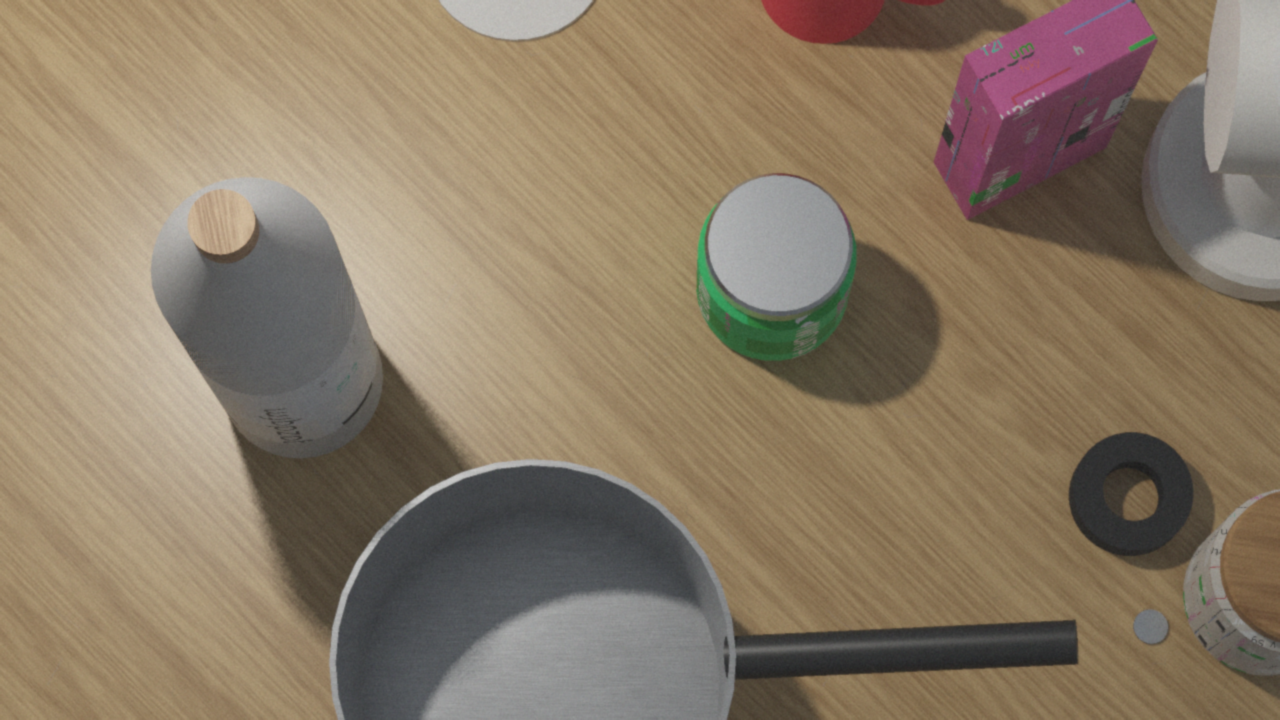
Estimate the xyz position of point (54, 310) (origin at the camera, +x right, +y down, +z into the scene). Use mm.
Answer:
(-319, -27, 1662)

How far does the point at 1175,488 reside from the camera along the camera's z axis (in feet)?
5.30

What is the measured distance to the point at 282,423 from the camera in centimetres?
155.5

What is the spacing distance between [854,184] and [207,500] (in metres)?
0.39

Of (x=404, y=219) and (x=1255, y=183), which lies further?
(x=404, y=219)

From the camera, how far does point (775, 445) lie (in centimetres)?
164.2

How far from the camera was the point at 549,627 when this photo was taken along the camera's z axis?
161.6cm

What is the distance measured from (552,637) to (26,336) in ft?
1.09

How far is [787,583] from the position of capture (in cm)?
162.5

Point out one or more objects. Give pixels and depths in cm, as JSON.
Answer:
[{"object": "jar", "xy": [775, 266], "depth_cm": 156.7}]

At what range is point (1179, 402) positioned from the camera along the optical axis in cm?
164.6

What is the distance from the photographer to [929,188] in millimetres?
1674

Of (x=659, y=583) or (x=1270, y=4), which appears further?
(x=659, y=583)

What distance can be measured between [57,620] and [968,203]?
53.6 cm

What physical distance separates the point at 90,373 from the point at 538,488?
10.41 inches

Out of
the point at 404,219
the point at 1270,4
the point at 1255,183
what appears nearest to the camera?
the point at 1270,4

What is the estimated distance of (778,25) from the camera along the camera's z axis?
66.72 inches

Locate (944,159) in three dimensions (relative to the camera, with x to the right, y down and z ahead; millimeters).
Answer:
(165, -108, 1649)
